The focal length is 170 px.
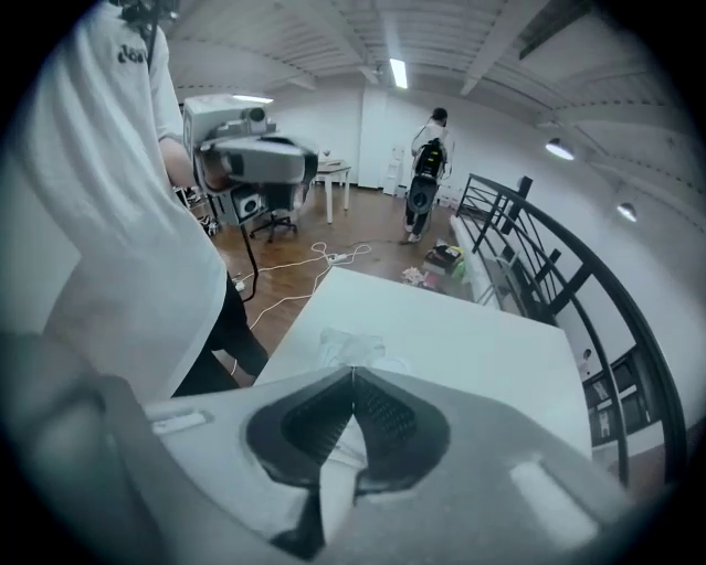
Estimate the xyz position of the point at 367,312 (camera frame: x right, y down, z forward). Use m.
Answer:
(0.032, 0.067, 0.364)

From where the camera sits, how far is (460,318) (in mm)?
360

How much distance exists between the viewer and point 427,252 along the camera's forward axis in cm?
207.0

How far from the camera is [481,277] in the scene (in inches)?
59.91

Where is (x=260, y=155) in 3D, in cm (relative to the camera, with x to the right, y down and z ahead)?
(-7.8, -10.7, 10.9)

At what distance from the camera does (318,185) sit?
403.4 centimetres

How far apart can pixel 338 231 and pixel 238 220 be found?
2208 millimetres

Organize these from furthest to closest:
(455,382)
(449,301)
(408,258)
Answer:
1. (408,258)
2. (449,301)
3. (455,382)

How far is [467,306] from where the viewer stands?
1.273 feet

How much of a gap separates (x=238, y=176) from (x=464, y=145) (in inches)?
192.45

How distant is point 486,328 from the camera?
1.113 feet

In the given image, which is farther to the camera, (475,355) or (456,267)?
(456,267)

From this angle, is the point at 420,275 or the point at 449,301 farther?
the point at 420,275

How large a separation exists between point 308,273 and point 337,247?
1.770 ft

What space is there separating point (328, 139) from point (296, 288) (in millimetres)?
4346

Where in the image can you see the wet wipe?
[340,458]

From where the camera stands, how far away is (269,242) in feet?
6.711

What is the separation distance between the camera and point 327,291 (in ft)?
1.326
